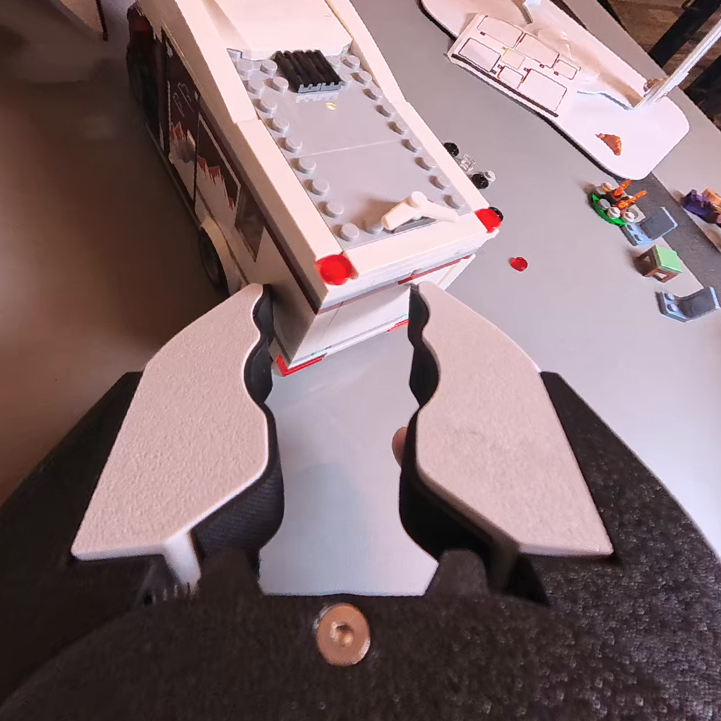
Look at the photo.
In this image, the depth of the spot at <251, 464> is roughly 2.9 inches.
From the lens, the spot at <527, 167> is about 11.4 inches away.
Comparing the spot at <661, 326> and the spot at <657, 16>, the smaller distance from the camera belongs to the spot at <661, 326>.
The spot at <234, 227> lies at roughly 5.7 inches from the camera.
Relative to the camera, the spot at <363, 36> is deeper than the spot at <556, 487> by 2.8 inches.
